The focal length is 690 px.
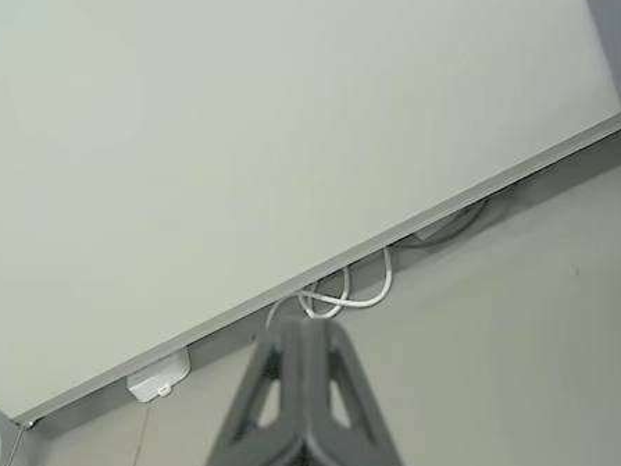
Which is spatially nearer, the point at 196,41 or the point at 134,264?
the point at 196,41

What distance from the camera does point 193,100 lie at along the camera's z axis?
2.416 ft

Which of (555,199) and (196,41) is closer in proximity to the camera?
(196,41)

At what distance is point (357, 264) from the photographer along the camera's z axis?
3.130ft

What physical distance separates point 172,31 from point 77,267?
12.75 inches

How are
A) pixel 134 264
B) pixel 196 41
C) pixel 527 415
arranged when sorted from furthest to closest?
pixel 134 264, pixel 196 41, pixel 527 415

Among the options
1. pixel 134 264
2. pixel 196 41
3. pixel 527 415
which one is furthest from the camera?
pixel 134 264

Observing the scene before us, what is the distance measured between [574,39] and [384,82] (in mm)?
202

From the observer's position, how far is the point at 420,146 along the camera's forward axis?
0.782 m

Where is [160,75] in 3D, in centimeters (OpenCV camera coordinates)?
(-15.6, -16.1, 71.9)

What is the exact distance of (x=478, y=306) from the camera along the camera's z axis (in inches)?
30.56

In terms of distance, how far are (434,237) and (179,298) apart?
0.348m

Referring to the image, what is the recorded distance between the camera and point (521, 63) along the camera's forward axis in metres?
0.738

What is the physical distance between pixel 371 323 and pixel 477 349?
0.161m

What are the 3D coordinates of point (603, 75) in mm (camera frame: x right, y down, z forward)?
(317, -169, 751)

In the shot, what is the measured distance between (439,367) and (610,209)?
0.895 feet

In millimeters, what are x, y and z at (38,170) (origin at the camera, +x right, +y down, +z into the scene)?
(-307, -69, 769)

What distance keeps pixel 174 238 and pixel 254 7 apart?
290 mm

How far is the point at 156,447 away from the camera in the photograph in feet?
2.916

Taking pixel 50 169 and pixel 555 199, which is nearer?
pixel 50 169

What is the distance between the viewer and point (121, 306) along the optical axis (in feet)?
2.899

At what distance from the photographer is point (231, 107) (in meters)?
0.742

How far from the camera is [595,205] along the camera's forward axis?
2.637 feet
